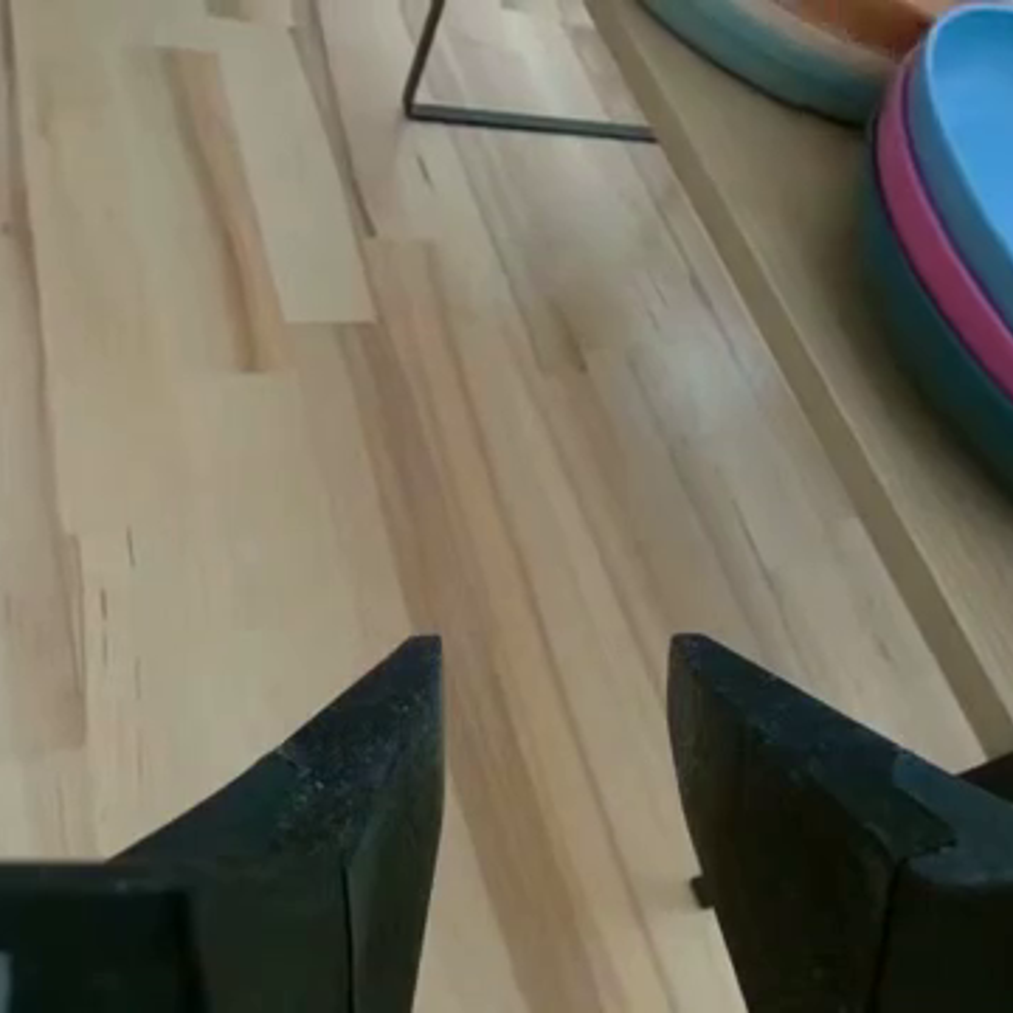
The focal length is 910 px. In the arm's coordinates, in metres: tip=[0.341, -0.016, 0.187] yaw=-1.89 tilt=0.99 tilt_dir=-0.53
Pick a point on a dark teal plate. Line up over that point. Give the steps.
Dark teal plate: pixel (994, 423)
Going straight down, the gripper lands at: (308, 940)
Gap right in the image ≈ 0.127 m
Gap up in the image ≈ 0.095 m
Image right, in the arm's axes = (cos(yaw), sin(yaw)) = (cos(-1.89), sin(-1.89)) = (-0.314, -0.949)
Image up, in the arm's axes = (-sin(yaw), cos(yaw)) = (0.949, -0.314)
Move = gap right × image right + gap up × image up = 0.127 × (-0.314, -0.949) + 0.095 × (0.949, -0.314) = (0.050, -0.150) m
Target = tip + move = (0.341, -0.016) + (0.050, -0.150) = (0.391, -0.166) m
Length of the move = √(0.050² + (-0.150)²) = 0.158 m
Lined up already (within 0.02 m)? 0.158 ≥ 0.02, so no
